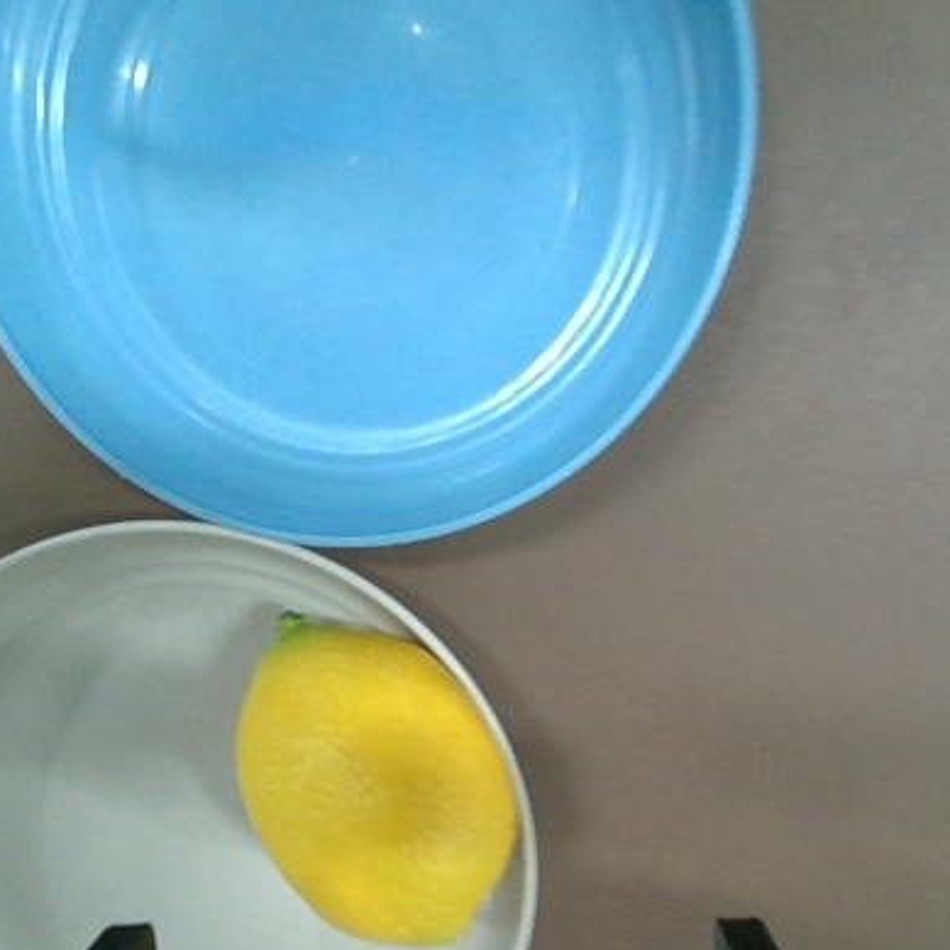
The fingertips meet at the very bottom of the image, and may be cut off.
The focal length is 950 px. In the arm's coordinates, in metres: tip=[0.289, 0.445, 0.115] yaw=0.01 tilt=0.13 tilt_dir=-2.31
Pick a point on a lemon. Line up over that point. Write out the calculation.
Lemon: at (374, 782)
Spot straight below the gripper: (479, 776)
Offset right in the image ≈ -0.023 m
Offset up in the image ≈ 0.003 m
Image right, in the arm's axes = (cos(yaw), sin(yaw)) = (cos(0.01), sin(0.01)) = (1.000, 0.010)
Image up, in the arm's axes = (-sin(yaw), cos(yaw)) = (-0.010, 1.000)
Move = offset right · image right + offset up · image up = -0.023 · (1.000, 0.010) + 0.003 · (-0.010, 1.000) = (-0.023, 0.003) m
Target = tip + move = (0.289, 0.445) + (-0.023, 0.003) = (0.266, 0.448) m
Distance to move = √((-0.023)² + 0.003²) = 0.023 m
Lined up before the move (within 0.02 m)? 0.023 ≥ 0.02, so no
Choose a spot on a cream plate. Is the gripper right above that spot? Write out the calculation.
Cream plate: at (32, 782)
Spot straight below the gripper: (479, 776)
Offset right in the image ≈ -0.132 m
Offset up in the image ≈ -0.017 m
Image right, in the arm's axes = (cos(yaw), sin(yaw)) = (cos(0.01), sin(0.01)) = (1.000, 0.010)
Image up, in the arm's axes = (-sin(yaw), cos(yaw)) = (-0.010, 1.000)
Move = offset right · image right + offset up · image up = -0.132 · (1.000, 0.010) + (-0.017) · (-0.010, 1.000) = (-0.132, -0.018) m
Target = tip + move = (0.289, 0.445) + (-0.132, -0.018) = (0.157, 0.427) m
Distance to move = √((-0.132)² + (-0.018)²) = 0.133 m
Lined up (within 0.02 m)? 0.133 ≥ 0.02, so no
